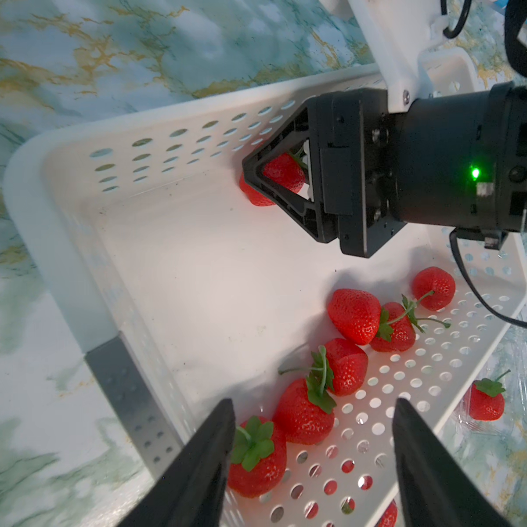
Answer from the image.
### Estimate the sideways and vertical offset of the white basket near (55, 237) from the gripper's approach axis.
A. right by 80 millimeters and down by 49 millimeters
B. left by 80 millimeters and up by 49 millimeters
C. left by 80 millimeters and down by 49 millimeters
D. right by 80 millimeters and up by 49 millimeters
B

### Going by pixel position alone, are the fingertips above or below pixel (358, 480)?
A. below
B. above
B

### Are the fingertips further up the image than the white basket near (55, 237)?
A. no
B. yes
A

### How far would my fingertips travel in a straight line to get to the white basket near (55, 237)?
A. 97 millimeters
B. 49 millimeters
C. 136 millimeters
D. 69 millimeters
A

